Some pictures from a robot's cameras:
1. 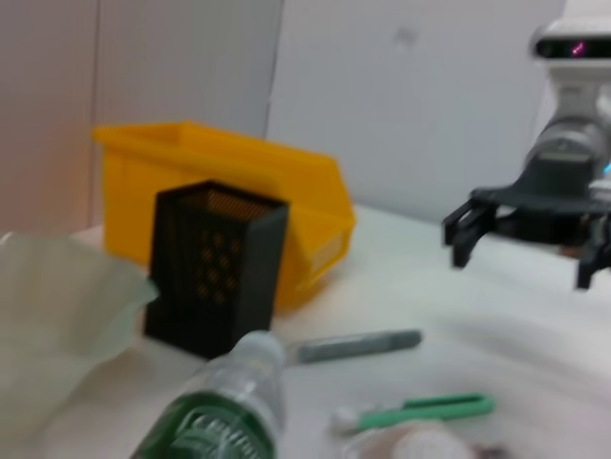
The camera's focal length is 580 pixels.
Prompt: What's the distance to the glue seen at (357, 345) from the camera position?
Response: 445 mm from the camera.

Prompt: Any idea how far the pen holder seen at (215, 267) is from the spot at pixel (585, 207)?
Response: I'd say 238 mm.

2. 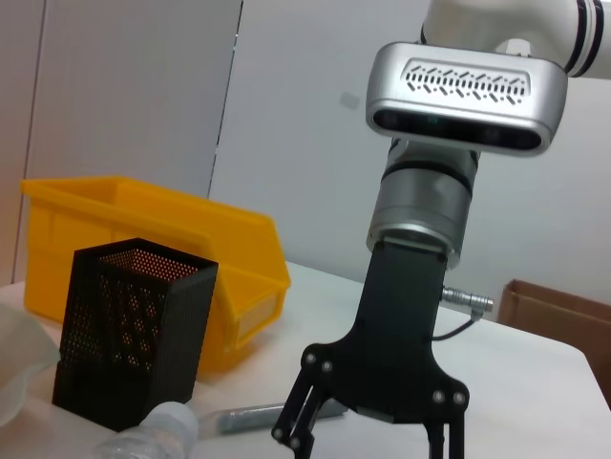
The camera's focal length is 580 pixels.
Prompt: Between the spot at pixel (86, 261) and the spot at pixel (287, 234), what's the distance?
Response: approx 603 mm

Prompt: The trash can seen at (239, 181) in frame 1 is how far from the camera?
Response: 478 mm.

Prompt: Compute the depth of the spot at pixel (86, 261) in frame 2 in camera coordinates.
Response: About 374 mm from the camera.

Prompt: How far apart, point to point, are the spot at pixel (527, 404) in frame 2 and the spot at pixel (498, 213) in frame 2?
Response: roughly 2280 mm

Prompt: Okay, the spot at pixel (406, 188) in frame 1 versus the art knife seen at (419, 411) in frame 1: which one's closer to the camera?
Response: It's the art knife seen at (419, 411) in frame 1.

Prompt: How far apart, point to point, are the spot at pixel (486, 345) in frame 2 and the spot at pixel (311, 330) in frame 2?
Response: They're about 235 mm apart.

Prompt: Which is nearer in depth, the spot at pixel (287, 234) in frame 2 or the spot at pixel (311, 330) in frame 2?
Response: The spot at pixel (311, 330) in frame 2, I think.

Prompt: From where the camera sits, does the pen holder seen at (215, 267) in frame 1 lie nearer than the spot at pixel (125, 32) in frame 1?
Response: Yes

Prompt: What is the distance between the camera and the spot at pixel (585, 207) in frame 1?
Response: 364 mm or so.

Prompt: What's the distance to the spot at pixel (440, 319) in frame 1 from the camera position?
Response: 546 mm.

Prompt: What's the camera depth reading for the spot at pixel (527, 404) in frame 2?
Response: Somewhere near 580 mm.

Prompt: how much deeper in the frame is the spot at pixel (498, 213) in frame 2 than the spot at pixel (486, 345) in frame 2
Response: It's 2002 mm deeper.

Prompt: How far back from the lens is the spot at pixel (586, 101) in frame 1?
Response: The depth is 428 mm.

